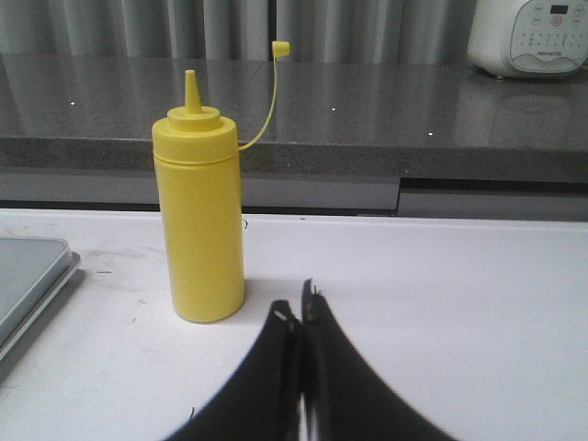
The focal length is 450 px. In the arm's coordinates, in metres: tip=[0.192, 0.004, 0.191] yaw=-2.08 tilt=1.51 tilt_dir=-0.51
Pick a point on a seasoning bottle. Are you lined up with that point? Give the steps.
Seasoning bottle: at (199, 216)
Where the gripper would land if lowered vertically: below the picture
Gap right in the picture ≈ -0.072 m
Gap up in the picture ≈ 0.204 m
Picture right, in the arm's axes = (cos(yaw), sin(yaw)) = (cos(-2.08), sin(-2.08)) = (-0.487, -0.873)
Picture up, in the arm's axes = (-sin(yaw), cos(yaw)) = (0.873, -0.487)
Move = gap right × picture right + gap up × picture up = -0.072 × (-0.487, -0.873) + 0.204 × (0.873, -0.487) = (0.213, -0.036) m
Goal = tip + move = (0.192, 0.004) + (0.213, -0.036) = (0.405, -0.032) m
Distance to move = √(0.213² + (-0.036)²) = 0.216 m
Lined up (within 0.02 m)? 0.216 ≥ 0.02, so no
